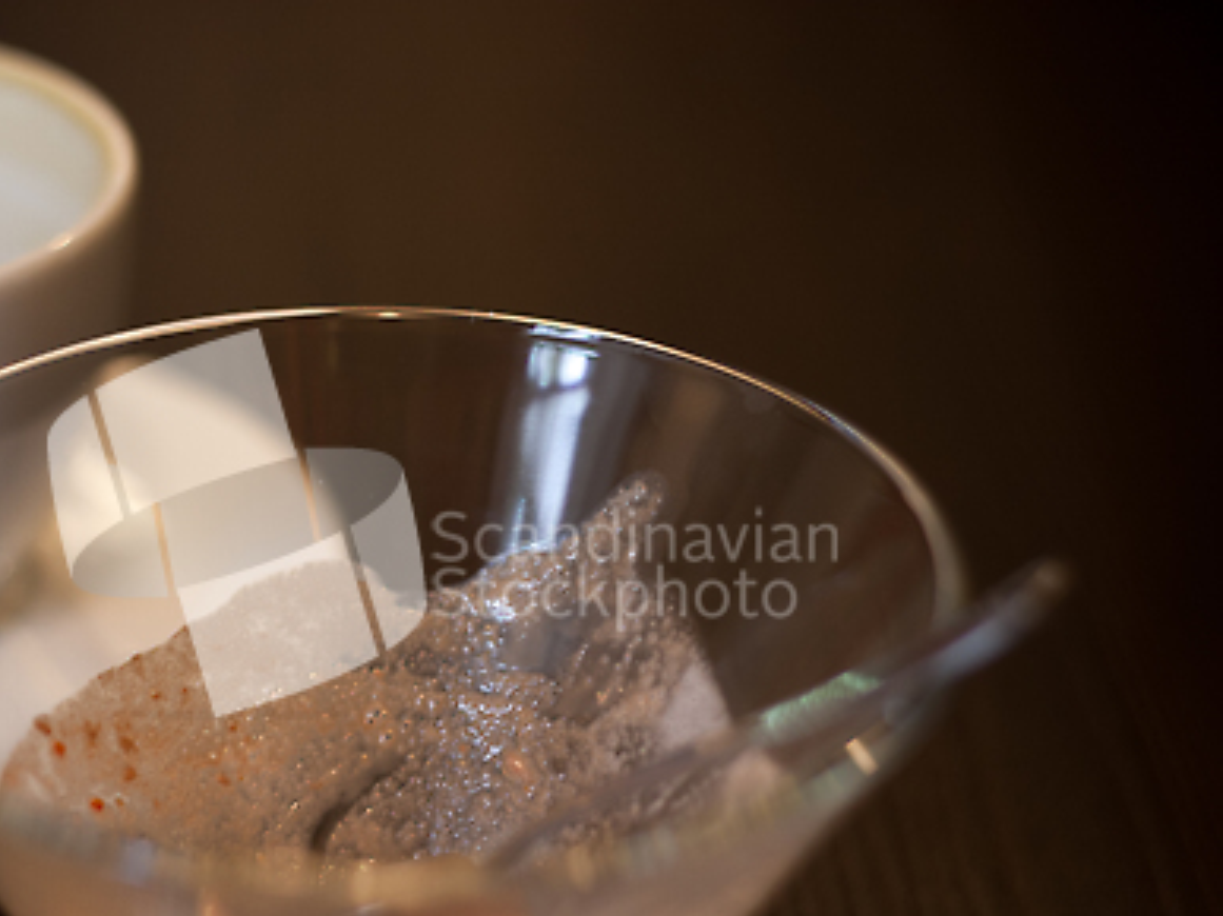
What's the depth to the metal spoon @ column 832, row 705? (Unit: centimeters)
18.5 centimeters

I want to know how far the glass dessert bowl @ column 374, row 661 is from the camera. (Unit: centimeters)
24.0 centimeters

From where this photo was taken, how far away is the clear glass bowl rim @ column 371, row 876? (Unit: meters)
0.169 meters

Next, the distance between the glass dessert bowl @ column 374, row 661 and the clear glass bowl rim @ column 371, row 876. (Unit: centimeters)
7.3 centimeters

